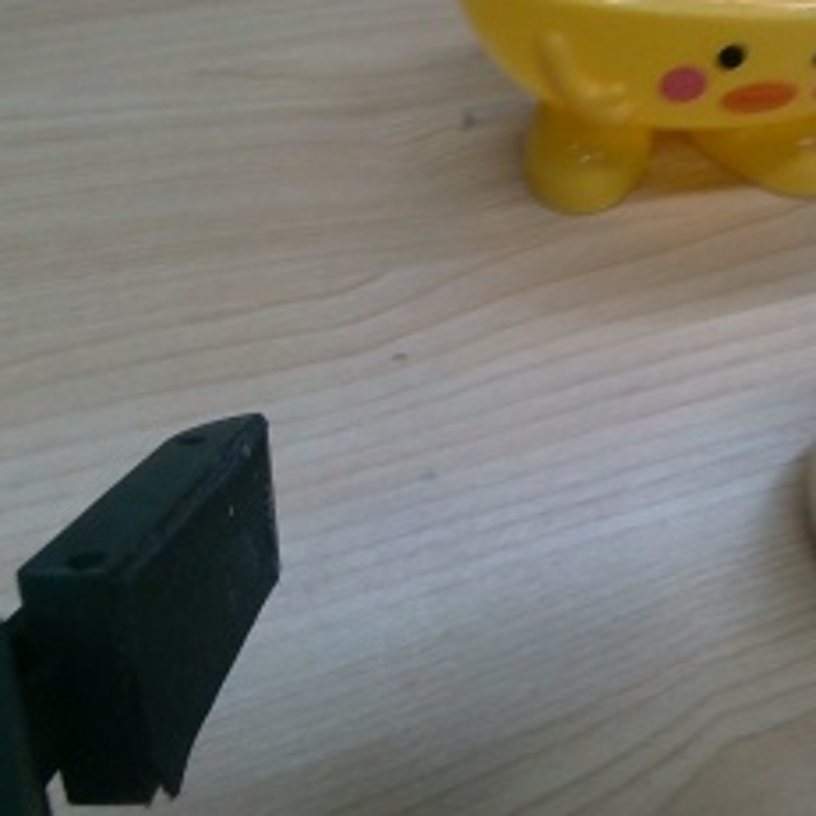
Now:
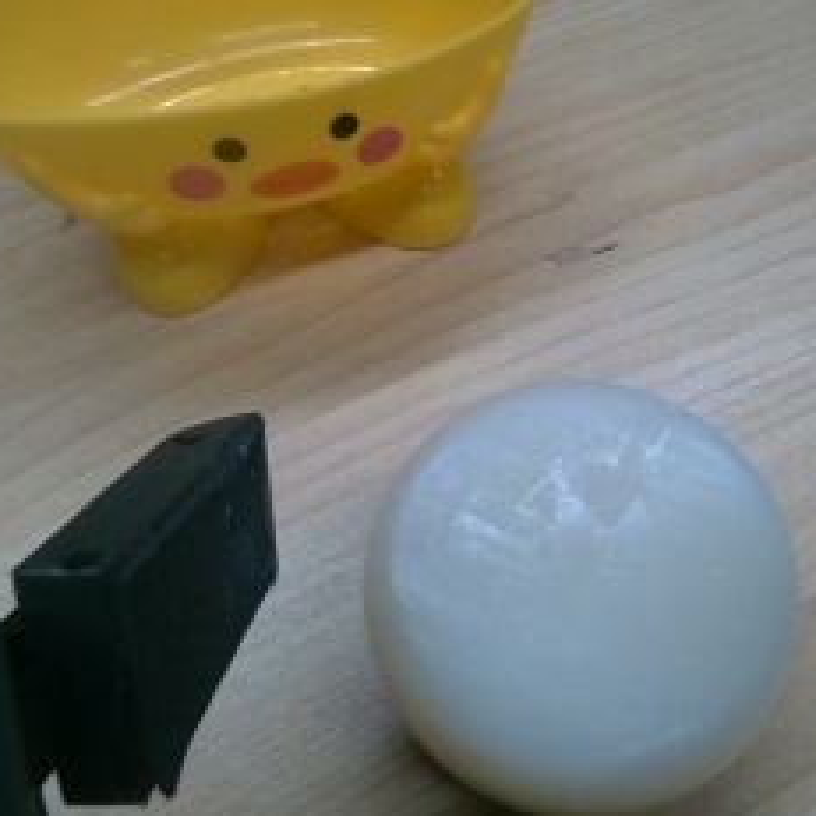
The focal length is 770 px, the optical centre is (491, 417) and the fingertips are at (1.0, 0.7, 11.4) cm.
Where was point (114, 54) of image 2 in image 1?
out of view
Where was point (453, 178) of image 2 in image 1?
out of view
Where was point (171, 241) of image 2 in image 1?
[596, 145]
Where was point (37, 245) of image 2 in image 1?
[441, 137]
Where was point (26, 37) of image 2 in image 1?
out of view
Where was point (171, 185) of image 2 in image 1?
[661, 82]
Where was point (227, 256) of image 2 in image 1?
[628, 169]
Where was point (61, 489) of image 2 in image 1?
[491, 337]
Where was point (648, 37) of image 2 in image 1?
out of view
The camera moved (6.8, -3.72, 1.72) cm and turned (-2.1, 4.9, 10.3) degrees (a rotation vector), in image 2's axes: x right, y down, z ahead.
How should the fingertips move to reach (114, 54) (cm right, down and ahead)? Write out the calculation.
Match in image 1: out of view, so can't triangulate
Estimated depth ≈ 17.3 cm
Right of the camera ≈ -8.6 cm
Down from the camera ≈ -8.3 cm
From the fingertips = (right, down, depth) - fingertips = (-8.6, -8.3, 17.3) - (1.0, 0.7, 11.4) = (-9.6, -9.0, 5.9) cm
Between the fingers? no
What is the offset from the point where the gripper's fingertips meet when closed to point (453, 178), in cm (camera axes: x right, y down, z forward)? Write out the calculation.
Match in image 1: out of view, so can't triangulate
Estimated depth ≈ 18.6 cm
Right of the camera = (x - centre x) * depth / focal length = (453 - 491) * 18.6 / 770 = -0.9 cm
Down from the camera = (y - centre y) * depth / focal length = (178 - 417) * 18.6 / 770 = -5.8 cm
From the fingertips = (right, down, depth) - fingertips = (-0.9, -5.8, 18.6) - (1.0, 0.7, 11.4) = (-1.9, -6.5, 7.2) cm
Between the fingers? no
